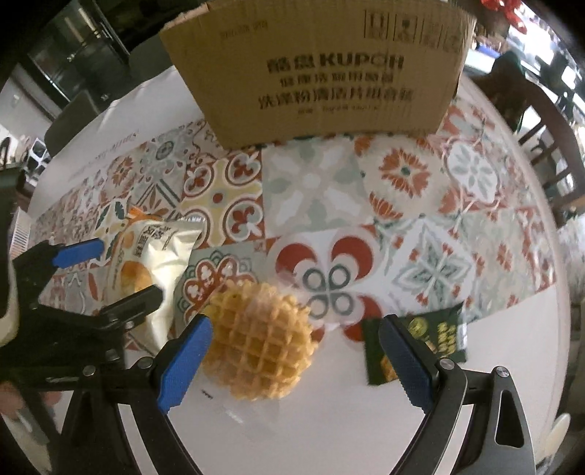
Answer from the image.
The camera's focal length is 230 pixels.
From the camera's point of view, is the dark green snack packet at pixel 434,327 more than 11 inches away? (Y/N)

N

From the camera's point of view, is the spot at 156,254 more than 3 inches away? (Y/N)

Y

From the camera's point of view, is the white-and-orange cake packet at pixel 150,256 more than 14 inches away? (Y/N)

N

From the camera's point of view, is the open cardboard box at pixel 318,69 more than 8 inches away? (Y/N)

N

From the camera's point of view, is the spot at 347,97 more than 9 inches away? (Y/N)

N

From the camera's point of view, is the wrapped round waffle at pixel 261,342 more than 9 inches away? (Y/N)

N

